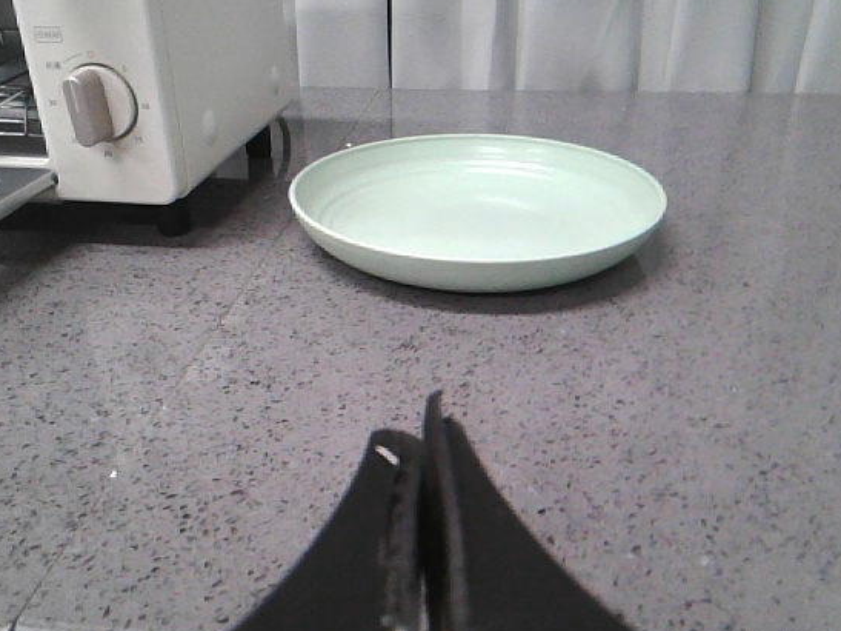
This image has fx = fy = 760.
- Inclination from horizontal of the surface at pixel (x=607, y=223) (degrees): 20 degrees
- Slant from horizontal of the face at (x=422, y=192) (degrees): 7 degrees
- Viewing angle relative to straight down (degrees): 61 degrees
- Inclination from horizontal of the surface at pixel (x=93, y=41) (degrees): 89 degrees
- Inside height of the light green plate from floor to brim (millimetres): 24 millimeters
